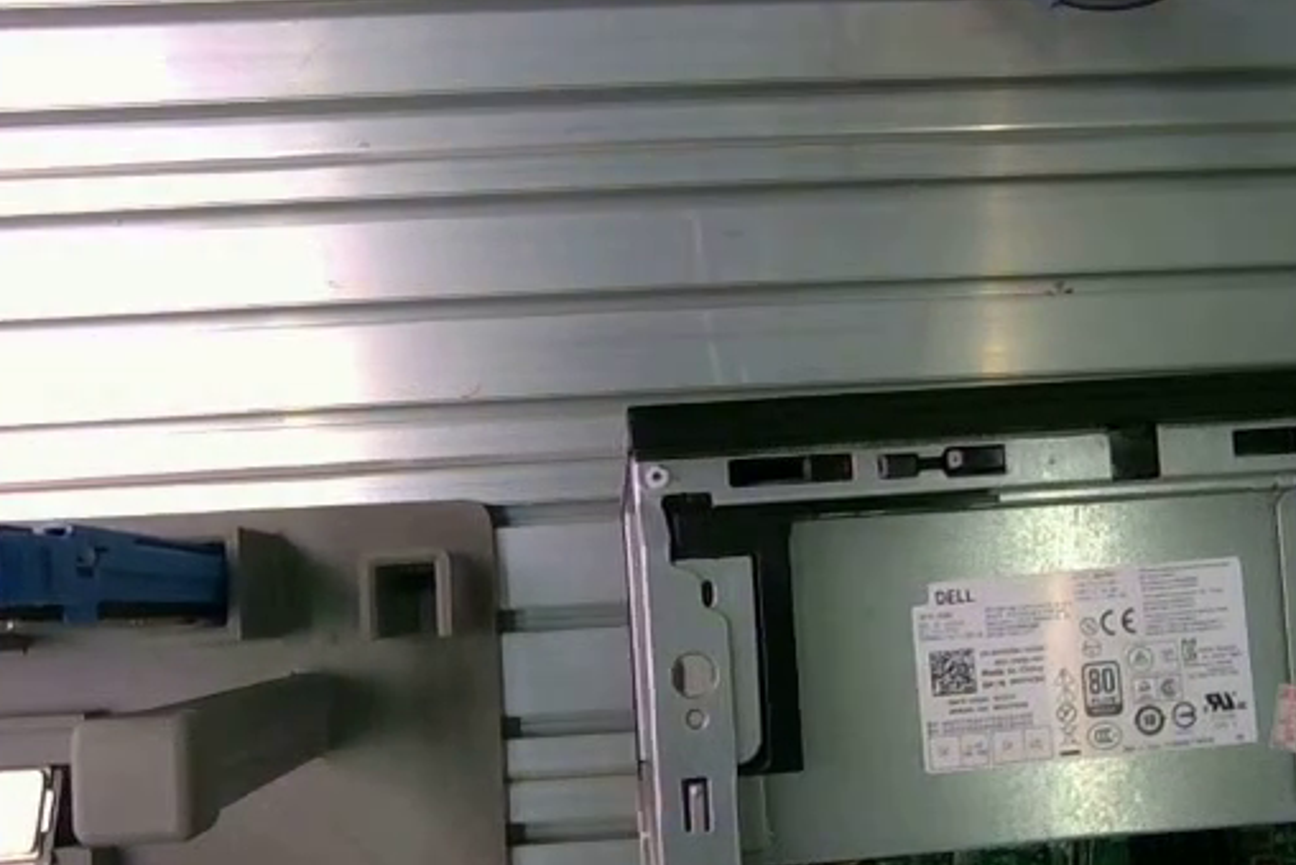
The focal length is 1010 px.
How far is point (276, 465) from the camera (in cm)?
37.4
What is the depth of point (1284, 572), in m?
0.227
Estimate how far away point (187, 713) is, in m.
0.235
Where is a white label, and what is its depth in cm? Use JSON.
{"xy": [1111, 659], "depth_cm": 22.5}
